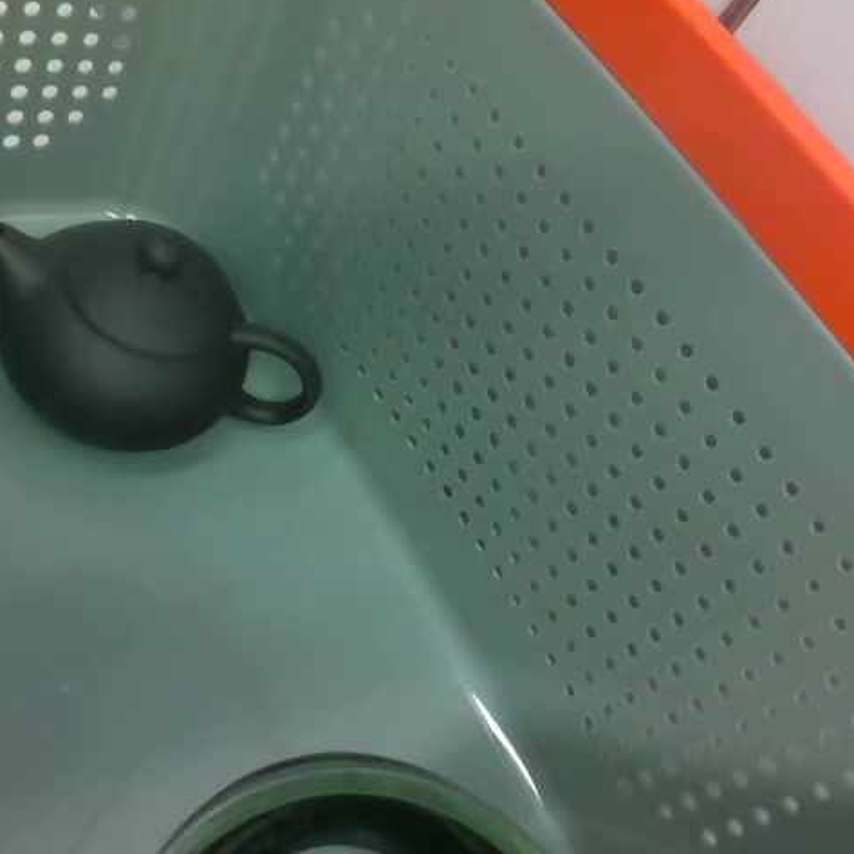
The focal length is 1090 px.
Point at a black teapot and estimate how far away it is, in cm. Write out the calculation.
Position in the image: (132, 358)
Endpoints: (151, 222), (157, 448)
Span in the image = sqrt((157 - 151)^2 + (448 - 222)^2) = 226 px
True span ≈ 7.4 cm
Depth = focal length * true span / span in the image = 1090 * 7.4 / 226 = 35.7 cm
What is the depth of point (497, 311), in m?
0.319
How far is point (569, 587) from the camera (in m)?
0.328
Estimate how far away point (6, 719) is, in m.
0.301
